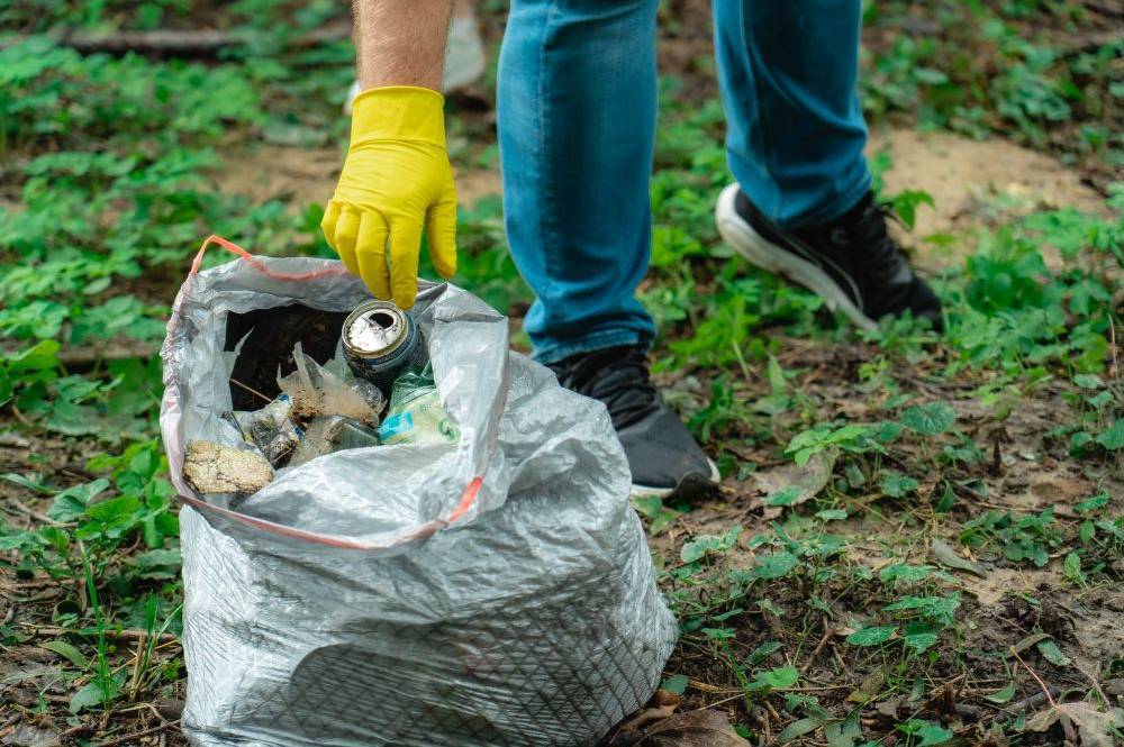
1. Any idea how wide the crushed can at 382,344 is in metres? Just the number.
0.07
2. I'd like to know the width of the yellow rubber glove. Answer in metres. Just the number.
0.11
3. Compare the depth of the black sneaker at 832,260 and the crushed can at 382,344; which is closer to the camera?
crushed can
